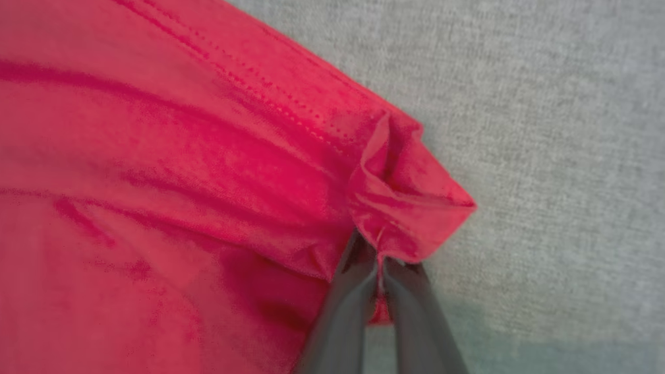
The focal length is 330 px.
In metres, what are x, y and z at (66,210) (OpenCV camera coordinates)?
(-0.087, 0.008, 0.112)

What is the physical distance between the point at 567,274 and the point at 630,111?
5.2cm

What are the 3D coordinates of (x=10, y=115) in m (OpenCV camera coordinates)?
(-0.104, -0.023, 0.110)

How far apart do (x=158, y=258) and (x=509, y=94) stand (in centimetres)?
11.9

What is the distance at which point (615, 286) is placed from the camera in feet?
0.288

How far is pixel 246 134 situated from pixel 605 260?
0.375ft

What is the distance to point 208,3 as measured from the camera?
0.099m

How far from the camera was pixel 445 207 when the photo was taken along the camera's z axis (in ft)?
0.297

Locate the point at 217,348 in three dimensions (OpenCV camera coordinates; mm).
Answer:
(-37, 52, 106)

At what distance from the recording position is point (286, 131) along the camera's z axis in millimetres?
96

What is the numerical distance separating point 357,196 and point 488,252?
44 millimetres

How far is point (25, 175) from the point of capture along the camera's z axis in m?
0.111

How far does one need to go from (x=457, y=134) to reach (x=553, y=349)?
0.074m

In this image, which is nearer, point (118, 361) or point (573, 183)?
point (573, 183)

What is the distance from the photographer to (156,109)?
10.3 cm

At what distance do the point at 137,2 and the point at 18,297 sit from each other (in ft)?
0.351

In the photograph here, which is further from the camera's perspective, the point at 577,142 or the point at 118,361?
the point at 118,361

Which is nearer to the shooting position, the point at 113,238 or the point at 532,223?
the point at 532,223

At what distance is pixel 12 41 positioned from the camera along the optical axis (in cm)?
10.8

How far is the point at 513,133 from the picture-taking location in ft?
0.292

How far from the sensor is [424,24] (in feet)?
0.298
